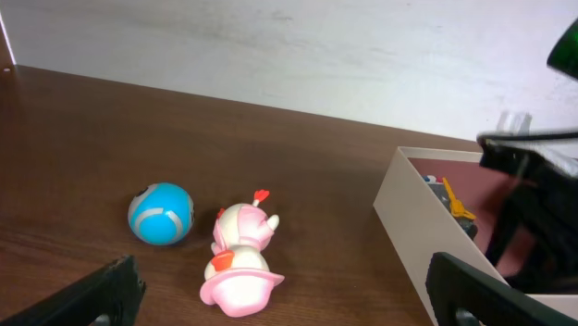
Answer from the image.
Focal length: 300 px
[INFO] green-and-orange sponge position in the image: No green-and-orange sponge in this image.
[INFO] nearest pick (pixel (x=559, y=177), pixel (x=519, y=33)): pixel (x=559, y=177)
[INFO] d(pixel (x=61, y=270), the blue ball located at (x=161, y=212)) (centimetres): 10
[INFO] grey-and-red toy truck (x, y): No grey-and-red toy truck in view.
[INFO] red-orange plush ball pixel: Not in frame.
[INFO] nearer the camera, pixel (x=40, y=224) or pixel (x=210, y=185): pixel (x=40, y=224)
